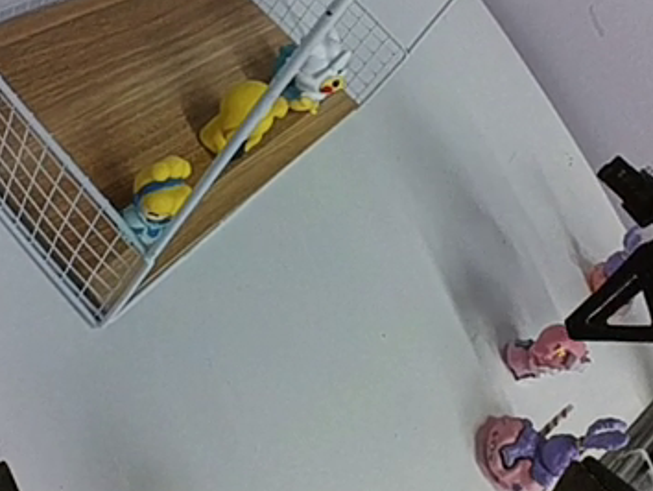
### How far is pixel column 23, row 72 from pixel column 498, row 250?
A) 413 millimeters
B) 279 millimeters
A

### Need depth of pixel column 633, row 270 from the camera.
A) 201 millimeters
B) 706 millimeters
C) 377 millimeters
C

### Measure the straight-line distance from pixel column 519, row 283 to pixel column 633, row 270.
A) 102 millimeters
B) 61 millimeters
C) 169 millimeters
C

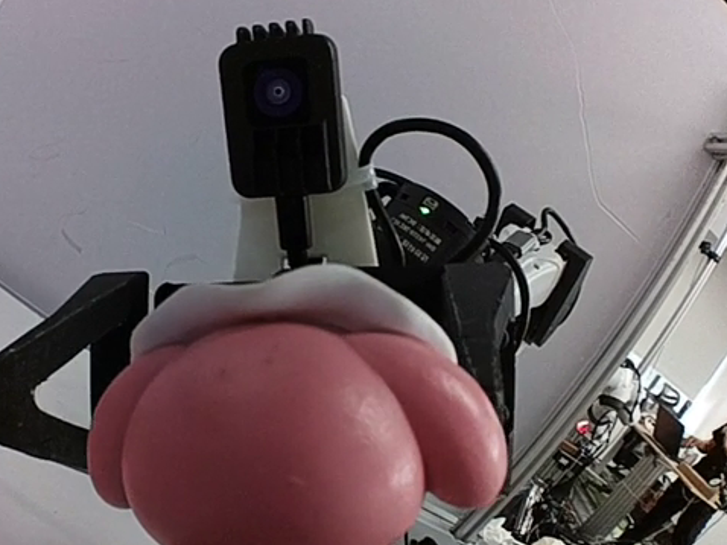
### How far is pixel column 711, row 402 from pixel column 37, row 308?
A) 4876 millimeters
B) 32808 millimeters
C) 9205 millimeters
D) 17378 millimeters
A

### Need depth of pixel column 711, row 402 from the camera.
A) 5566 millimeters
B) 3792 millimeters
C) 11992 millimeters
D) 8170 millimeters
B

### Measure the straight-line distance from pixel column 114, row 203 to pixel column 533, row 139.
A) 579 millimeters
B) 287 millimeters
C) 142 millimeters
A

